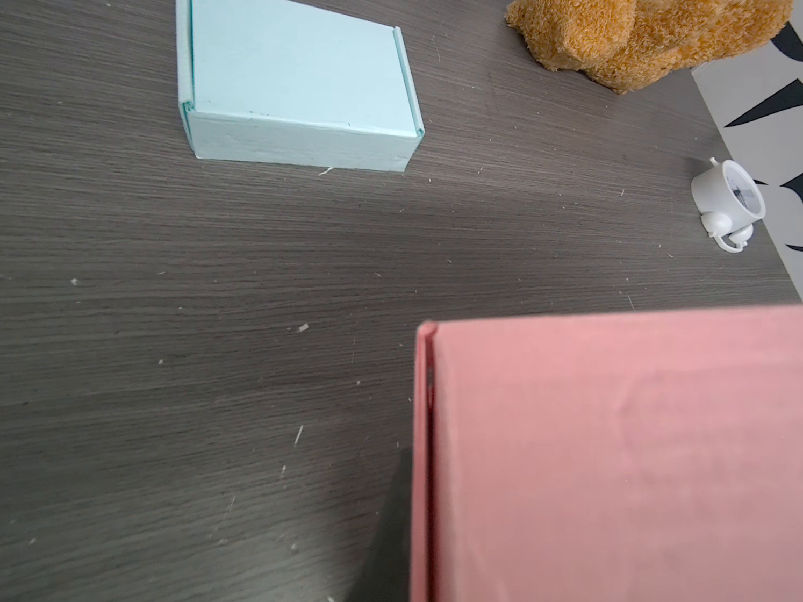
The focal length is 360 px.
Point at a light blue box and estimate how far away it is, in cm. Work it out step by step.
Location: (294, 76)
Edges: (177, 63), (411, 79)
Span in pixels = √((411 - 177)² + (79 - 63)²) = 235 px
Actual span ≈ 15.4 cm
Distance = focal length × actual span / span in pixels = 360 × 15.4 / 235 = 23.6 cm
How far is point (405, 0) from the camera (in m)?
0.388
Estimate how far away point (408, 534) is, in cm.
6.5
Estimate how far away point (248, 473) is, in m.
0.189
